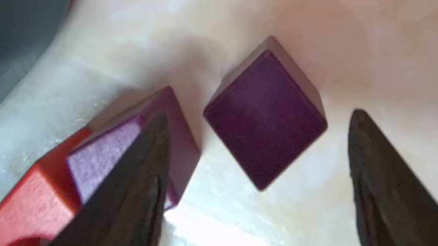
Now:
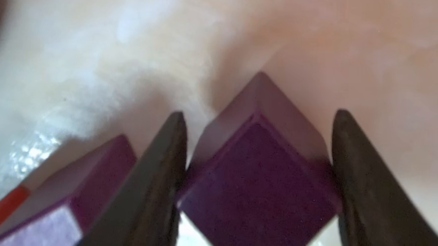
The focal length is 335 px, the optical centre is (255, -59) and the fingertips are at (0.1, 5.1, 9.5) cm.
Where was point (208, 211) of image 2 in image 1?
[225, 123]
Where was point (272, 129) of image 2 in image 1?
[278, 63]
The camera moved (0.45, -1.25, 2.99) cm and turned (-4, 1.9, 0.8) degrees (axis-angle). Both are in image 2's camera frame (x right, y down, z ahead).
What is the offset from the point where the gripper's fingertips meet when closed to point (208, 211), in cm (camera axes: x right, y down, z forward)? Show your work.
Match in image 1: (225, 123)
Lens distortion: small
Without the rotation = (225, 123) rotated by (4, -1.9, -0.8) degrees = (217, 95)
Parallax in y = 95 - 211 = -116 px
Pixels from centre = 95 - (-59) = 154 px
Depth = (focal length · move down - pixels from centre · move ahead) / parallax = (335 · (-1.25) - 154 · 2.99) / (-116) = (-418.75 - 460.46) / (-116) = -879.21 / (-116) = 7.6 cm
Right of the camera ≈ -1.1 cm
Down from the camera ≈ 5.7 cm
Offset = (right, down, depth) - fingertips = (-1.1, 5.7, 7.6) - (0.1, 5.1, 9.5) = (-1.2, 0.6, -1.9) cm
Is that point where the fingertips would close? yes
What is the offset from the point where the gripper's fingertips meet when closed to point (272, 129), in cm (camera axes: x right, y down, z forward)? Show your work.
Match in image 1: (278, 63)
Lens distortion: small
Without the rotation = (278, 63) rotated by (4, -1.9, -0.8) degrees = (268, 37)
Parallax in y = 37 - 129 = -92 px
Pixels from centre = 37 - (-59) = 96 px
Depth = (focal length · move down - pixels from centre · move ahead) / parallax = (335 · (-1.25) - 96 · 2.99) / (-92) = (-418.75 - 287.04) / (-92) = -705.79 / (-92) = 7.7 cm
Right of the camera ≈ 0.4 cm
Down from the camera ≈ 4.0 cm
Offset = (right, down, depth) - fingertips = (0.4, 4.0, 7.7) - (0.1, 5.1, 9.5) = (0.3, -1.1, -1.8) cm
Is that point where the fingertips would close? maybe
